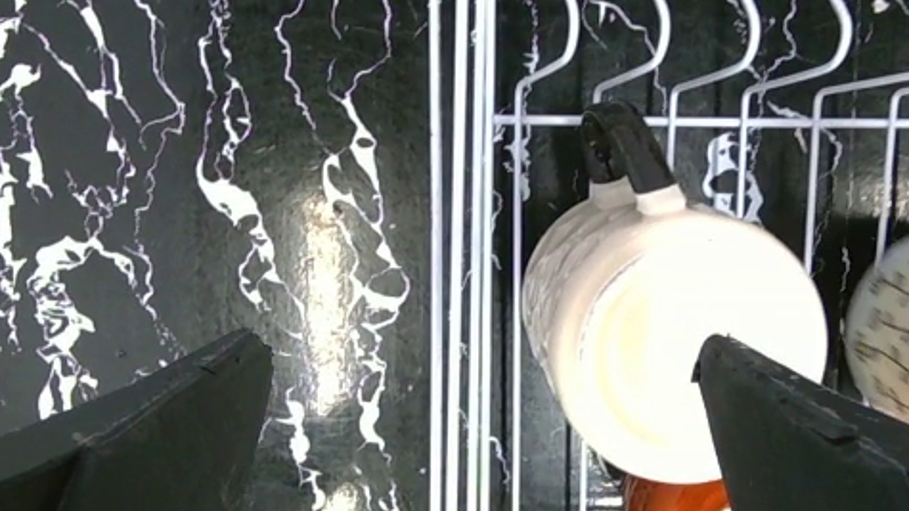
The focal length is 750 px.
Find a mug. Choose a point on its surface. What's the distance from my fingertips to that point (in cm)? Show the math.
Where the fingertips would meet: pixel (486, 353), depth ≈ 14.9 cm
Mug: pixel (640, 276), depth ≈ 21.3 cm
Ahead = object depth - fingertip depth = 21.3 - 14.9 = 6.4 cm
Right of the fingertips ≈ 4.3 cm
Down from the fingertips ≈ -1.3 cm
Distance = √(ahead² + right² + down²) = √(6.4² + 4.3² + (-1.3)²) = 7.8 cm
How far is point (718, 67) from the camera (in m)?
0.317
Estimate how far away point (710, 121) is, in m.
0.305
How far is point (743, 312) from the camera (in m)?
0.215
